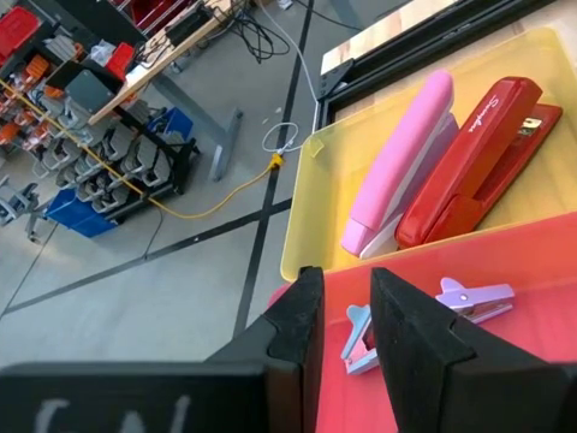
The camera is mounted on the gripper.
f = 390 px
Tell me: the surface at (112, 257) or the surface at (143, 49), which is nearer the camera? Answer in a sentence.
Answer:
The surface at (143, 49) is in front.
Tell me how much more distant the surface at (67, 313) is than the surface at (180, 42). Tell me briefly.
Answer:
1.00 meters, approximately.
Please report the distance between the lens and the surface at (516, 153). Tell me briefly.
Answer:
0.31 meters, roughly.
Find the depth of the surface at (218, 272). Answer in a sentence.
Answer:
I'd say 2.08 meters.
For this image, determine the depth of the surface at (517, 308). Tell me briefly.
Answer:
0.26 meters.
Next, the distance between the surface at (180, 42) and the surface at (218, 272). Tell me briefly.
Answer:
Roughly 1.19 meters.
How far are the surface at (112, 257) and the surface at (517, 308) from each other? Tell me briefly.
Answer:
Straight line: 3.19 meters.
